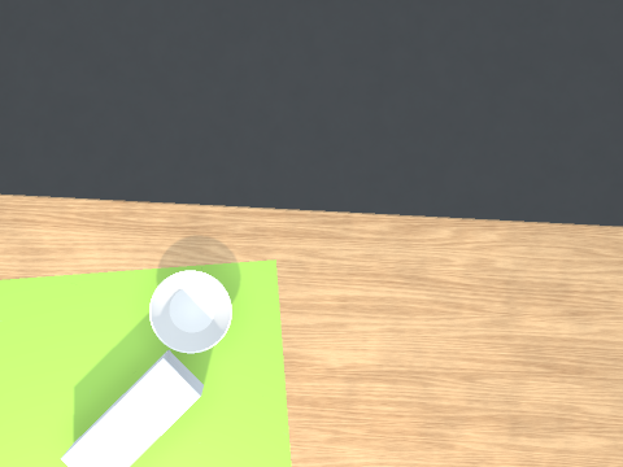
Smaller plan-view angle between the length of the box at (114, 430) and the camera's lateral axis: 45 deg
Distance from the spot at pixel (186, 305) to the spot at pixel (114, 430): 0.186 m
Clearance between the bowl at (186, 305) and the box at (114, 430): 0.008 m
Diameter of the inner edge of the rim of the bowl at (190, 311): 0.103 m
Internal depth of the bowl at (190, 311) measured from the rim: 0.032 m
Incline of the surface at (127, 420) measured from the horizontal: 0 deg
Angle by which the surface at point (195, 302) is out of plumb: 90 deg
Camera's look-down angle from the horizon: 85 deg
